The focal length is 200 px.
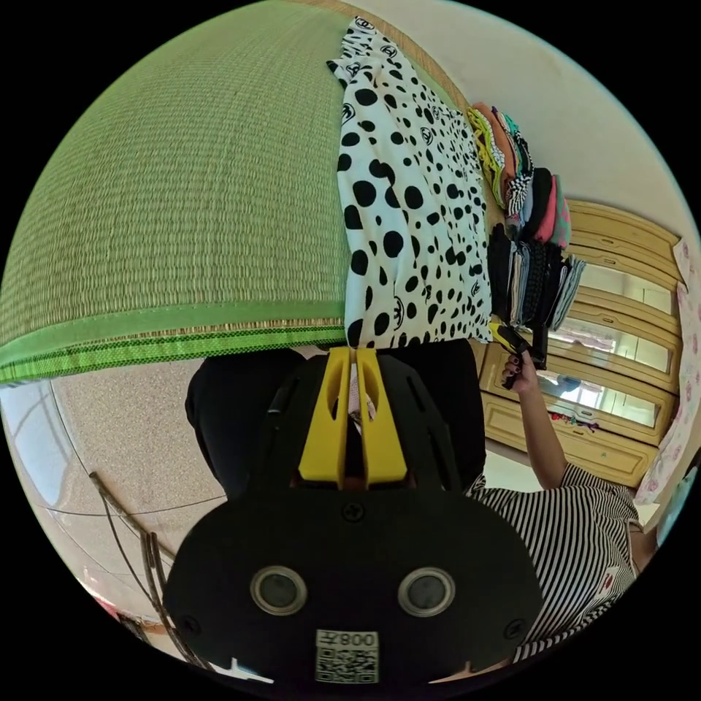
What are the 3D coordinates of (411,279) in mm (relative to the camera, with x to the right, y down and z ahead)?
(65, -88, 217)

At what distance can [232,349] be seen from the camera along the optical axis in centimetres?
12.3

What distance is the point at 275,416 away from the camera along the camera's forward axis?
0.08 meters

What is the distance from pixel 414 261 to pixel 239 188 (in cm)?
18.4

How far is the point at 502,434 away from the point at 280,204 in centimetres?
151.9

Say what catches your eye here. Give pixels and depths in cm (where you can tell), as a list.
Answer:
- green mat [182,182]
- white polka dot short sleeve [409,204]: 19.7 cm

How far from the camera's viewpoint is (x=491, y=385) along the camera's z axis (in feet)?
3.76

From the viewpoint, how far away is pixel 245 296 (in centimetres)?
12.1

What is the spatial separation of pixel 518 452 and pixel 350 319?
1.49 metres

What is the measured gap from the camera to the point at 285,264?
0.444 feet

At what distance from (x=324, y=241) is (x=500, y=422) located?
143.2 cm

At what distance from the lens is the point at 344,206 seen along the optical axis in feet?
0.50

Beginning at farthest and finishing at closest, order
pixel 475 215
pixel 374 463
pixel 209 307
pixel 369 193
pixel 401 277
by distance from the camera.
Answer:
pixel 475 215, pixel 401 277, pixel 369 193, pixel 209 307, pixel 374 463

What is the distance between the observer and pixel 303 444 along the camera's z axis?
0.07 meters

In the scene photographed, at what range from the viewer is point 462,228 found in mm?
305

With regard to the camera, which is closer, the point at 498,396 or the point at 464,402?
the point at 464,402

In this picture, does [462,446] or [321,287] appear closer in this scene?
[321,287]

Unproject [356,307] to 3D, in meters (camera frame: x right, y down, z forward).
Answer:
(0.002, -0.042, 0.173)
